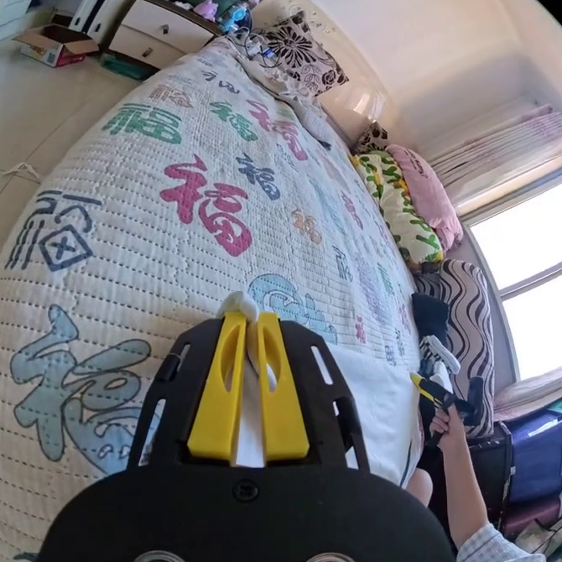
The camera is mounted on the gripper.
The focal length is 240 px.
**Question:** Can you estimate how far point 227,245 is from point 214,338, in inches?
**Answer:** roughly 5.4 in

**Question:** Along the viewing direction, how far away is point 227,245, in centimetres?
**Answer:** roughly 22.0 cm

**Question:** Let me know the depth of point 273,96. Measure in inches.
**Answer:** roughly 29.6 in

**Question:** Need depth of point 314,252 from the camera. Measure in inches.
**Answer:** roughly 13.6 in

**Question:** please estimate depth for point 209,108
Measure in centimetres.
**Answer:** roughly 32.9 cm

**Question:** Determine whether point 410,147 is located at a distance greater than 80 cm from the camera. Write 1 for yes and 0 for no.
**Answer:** 1

